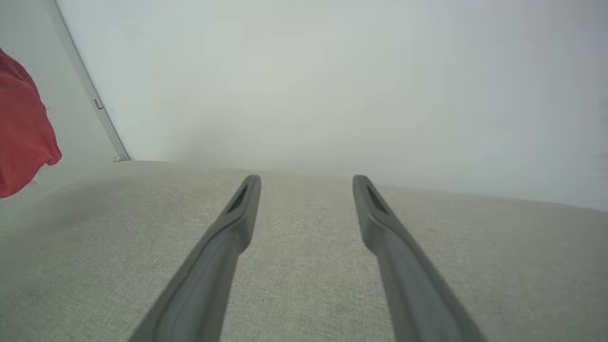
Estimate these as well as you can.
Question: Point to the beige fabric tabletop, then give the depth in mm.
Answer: column 304, row 280, 241 millimetres

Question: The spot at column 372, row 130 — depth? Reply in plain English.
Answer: Around 544 millimetres.

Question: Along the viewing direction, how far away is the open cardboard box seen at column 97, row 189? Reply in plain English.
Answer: I'd need a view that shows the open cardboard box, and this one doesn't.

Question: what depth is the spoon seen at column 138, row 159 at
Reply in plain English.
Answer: I can't see the spoon here.

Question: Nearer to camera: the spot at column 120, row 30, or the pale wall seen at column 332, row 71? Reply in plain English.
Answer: The pale wall seen at column 332, row 71.

